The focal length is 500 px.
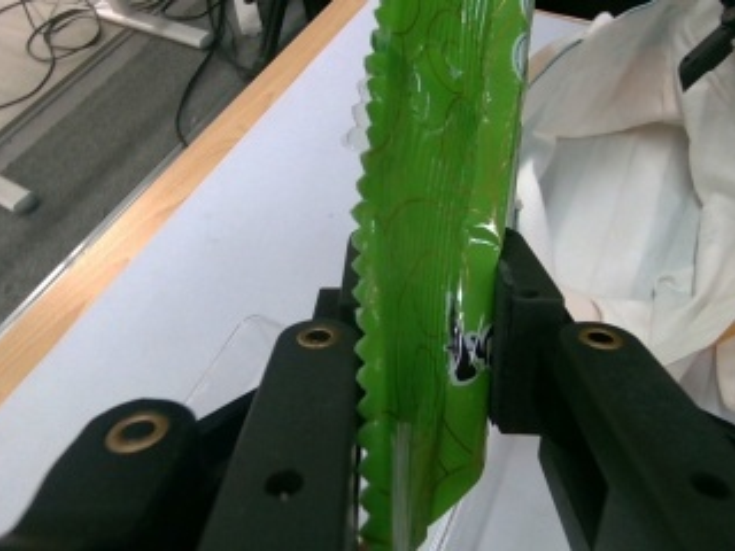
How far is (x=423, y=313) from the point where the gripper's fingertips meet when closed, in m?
0.024

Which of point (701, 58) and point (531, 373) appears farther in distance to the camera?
point (701, 58)

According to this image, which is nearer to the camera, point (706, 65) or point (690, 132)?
point (706, 65)

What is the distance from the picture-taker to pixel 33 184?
143.1cm

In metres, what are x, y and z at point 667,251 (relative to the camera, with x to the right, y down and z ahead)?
(0.240, -0.019, 0.383)

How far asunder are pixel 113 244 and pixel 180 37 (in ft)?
4.934

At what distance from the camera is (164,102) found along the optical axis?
1.568 meters

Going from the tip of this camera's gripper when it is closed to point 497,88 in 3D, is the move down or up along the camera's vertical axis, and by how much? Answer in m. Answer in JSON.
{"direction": "up", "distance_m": 0.029}

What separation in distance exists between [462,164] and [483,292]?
2.3cm

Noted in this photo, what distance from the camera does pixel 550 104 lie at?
390mm

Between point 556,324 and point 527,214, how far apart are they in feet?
0.814

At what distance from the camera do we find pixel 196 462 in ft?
0.208

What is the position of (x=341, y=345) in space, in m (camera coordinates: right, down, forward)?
(-0.004, 0.011, 0.078)

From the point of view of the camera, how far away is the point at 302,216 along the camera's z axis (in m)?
0.441

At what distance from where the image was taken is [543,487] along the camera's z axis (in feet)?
1.012

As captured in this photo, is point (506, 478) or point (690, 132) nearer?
point (506, 478)

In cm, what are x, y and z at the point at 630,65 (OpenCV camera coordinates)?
(22.5, -18.0, 41.1)

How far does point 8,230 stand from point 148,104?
53.4 cm

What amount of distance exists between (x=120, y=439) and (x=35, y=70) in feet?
6.839

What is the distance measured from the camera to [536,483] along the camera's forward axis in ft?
1.016

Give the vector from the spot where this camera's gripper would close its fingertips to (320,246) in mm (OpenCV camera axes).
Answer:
(-50, -20, 316)

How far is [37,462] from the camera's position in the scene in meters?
0.354

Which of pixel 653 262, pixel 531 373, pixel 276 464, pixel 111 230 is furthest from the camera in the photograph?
pixel 111 230

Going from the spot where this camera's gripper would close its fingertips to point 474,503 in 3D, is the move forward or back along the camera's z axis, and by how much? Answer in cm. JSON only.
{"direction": "forward", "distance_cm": 20.0}

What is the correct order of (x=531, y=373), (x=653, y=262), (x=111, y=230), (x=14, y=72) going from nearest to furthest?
(x=531, y=373), (x=653, y=262), (x=111, y=230), (x=14, y=72)

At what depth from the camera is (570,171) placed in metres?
0.435

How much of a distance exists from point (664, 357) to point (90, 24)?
2.162 m
